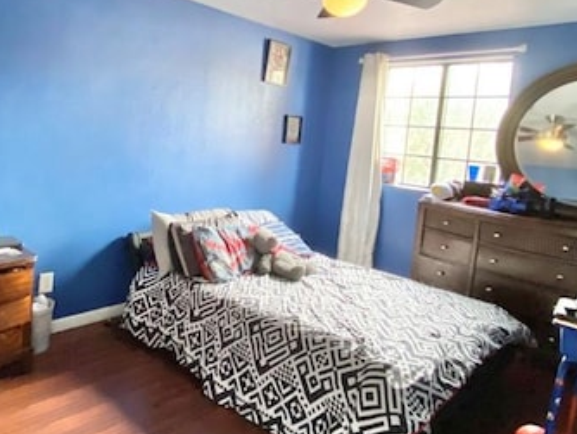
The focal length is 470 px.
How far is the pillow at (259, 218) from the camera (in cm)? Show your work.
Opposite edges: (236, 217), (278, 217)
True size ≈ 31.2 cm
Size in the image = 278 - 236 = 42 px
Distance from the camera = focal length · true size / size in the image = 470 · 31.2 / 42 = 349.1 cm
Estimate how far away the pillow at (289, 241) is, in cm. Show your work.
Opposite edges: (266, 221), (309, 257)
True size ≈ 41.1 cm
Size in the image = √((309 - 266)² + (257 - 221)²) = 56 px
Distance from the camera = focal length · true size / size in the image = 470 · 41.1 / 56 = 344.9 cm
